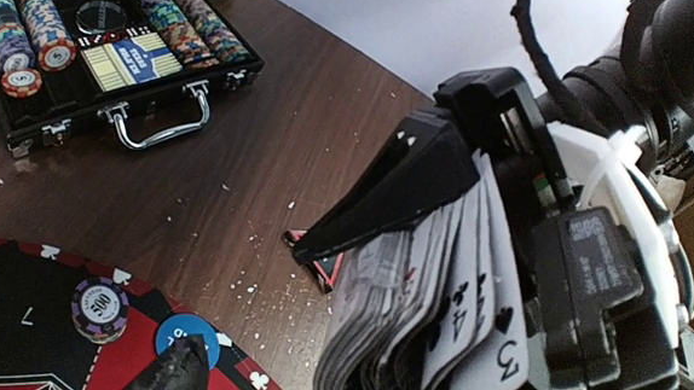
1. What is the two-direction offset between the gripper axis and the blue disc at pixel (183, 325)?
110 millimeters left, 145 millimeters down
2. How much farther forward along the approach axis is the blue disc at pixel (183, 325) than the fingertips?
126 millimeters
